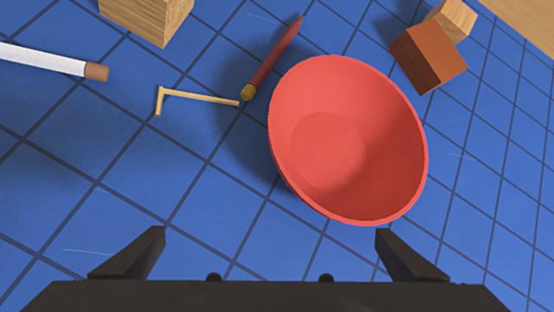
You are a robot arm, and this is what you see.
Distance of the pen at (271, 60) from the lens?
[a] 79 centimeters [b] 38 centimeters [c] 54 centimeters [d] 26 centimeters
[d]

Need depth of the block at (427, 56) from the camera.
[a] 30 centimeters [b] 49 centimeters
[a]

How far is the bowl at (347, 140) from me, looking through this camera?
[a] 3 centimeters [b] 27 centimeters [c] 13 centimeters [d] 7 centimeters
[b]

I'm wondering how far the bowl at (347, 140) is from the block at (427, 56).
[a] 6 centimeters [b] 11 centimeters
[b]

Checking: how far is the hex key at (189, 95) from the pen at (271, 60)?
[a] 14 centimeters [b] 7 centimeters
[b]

